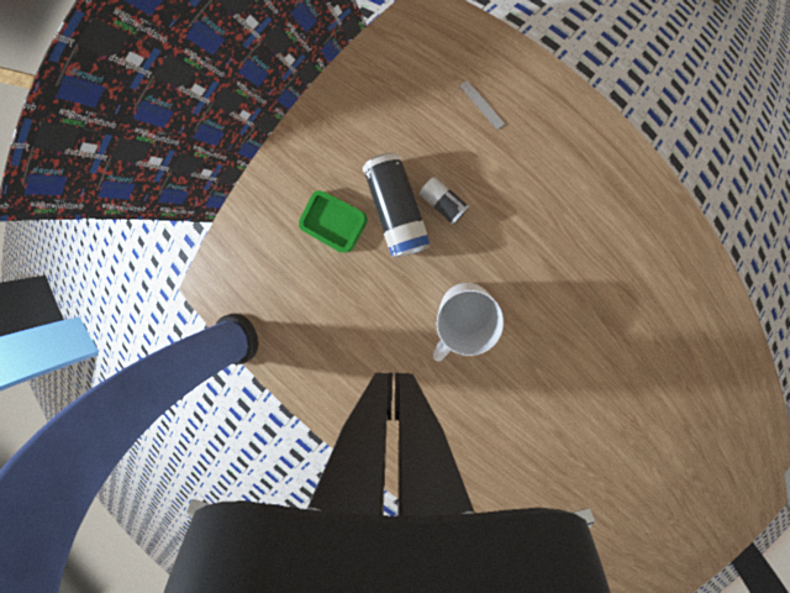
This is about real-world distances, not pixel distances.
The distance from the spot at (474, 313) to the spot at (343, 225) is 222mm.
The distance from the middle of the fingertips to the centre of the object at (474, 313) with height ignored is 53mm.
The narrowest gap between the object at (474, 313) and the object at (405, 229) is 61mm.
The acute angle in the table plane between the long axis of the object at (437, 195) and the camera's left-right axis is 42 degrees.
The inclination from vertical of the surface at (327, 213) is 90 degrees.
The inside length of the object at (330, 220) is 76mm.
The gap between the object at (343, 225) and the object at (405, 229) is 22mm.
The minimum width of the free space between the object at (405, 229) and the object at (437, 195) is 7mm.
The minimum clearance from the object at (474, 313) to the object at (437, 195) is 79mm.
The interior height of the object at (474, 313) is 87mm.
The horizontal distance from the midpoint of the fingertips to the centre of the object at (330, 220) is 174mm.
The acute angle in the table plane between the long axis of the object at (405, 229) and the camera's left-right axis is 72 degrees.
